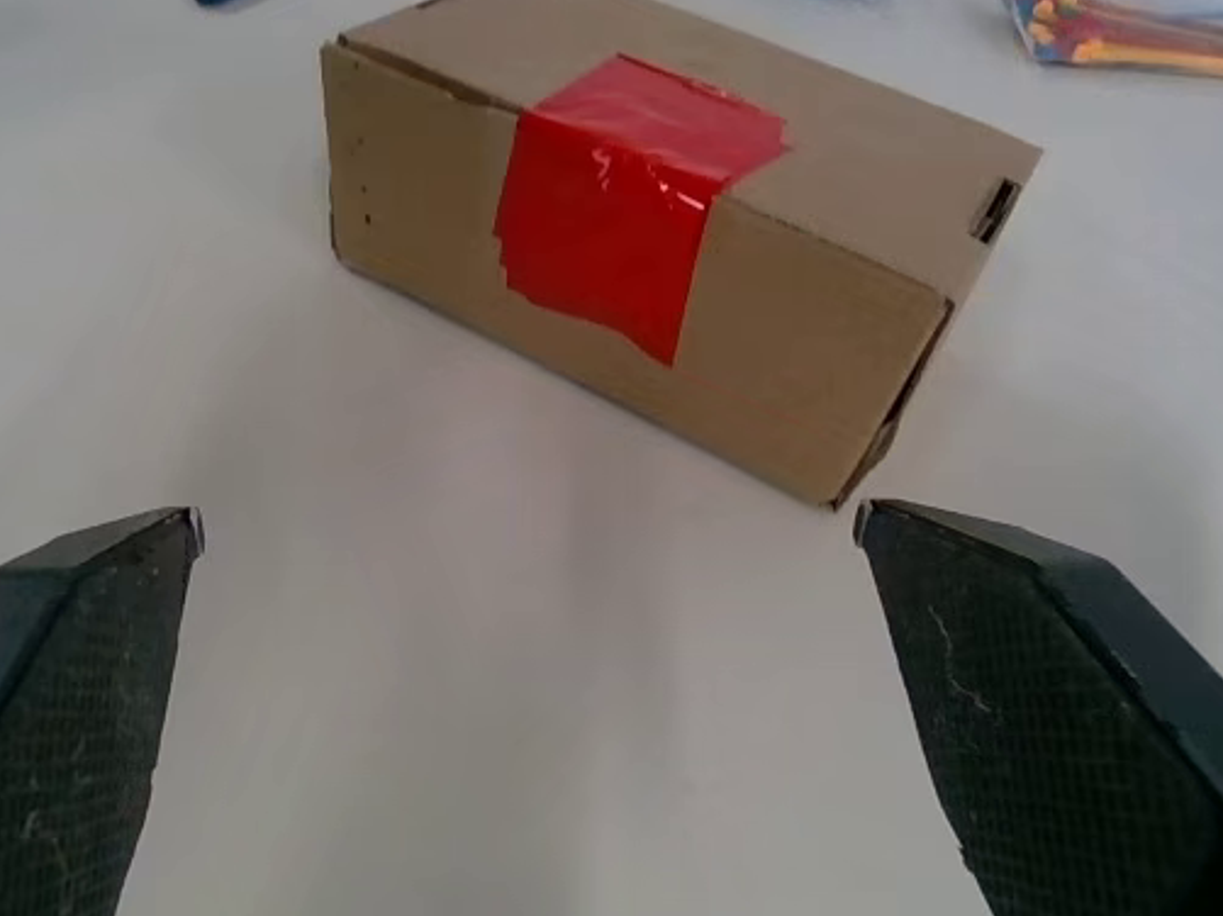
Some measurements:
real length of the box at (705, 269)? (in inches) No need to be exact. About 6 in, I think.
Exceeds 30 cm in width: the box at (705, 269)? no
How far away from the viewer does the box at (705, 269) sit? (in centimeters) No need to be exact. I'd say 21 cm.
